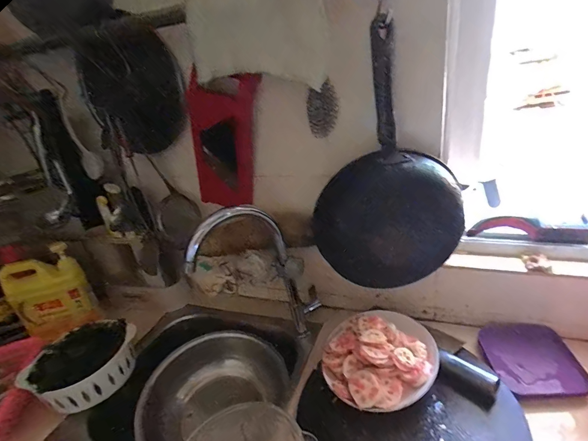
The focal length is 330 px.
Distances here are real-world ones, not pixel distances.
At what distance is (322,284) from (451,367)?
296 millimetres

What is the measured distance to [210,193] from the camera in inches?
31.61

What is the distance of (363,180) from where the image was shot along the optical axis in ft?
1.74

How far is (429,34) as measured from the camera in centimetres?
45.6

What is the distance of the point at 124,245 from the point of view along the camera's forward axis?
2.783 feet

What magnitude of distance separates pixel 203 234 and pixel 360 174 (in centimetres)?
27.8

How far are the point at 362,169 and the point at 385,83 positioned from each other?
12.9cm

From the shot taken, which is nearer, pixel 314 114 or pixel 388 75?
pixel 388 75

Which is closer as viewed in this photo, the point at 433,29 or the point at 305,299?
the point at 433,29

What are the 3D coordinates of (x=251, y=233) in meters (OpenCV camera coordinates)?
(-0.087, 0.028, 0.712)

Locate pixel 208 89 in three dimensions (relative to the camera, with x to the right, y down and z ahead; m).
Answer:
(-0.142, -0.220, 0.573)

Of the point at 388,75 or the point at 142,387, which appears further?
the point at 142,387

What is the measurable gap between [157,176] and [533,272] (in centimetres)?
83.2

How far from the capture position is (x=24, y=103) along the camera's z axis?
70.1 centimetres

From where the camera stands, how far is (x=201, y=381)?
0.80 m

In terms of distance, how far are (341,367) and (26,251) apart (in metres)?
0.79

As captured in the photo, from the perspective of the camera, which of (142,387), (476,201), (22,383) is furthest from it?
(476,201)

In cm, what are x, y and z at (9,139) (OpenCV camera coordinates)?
(-59.4, -17.0, 74.6)

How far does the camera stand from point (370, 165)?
51.9cm

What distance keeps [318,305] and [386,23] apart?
55.9 cm

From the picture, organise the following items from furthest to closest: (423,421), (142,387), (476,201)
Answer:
(476,201)
(142,387)
(423,421)

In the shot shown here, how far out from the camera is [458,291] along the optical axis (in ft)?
2.12

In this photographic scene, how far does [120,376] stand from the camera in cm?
68.4
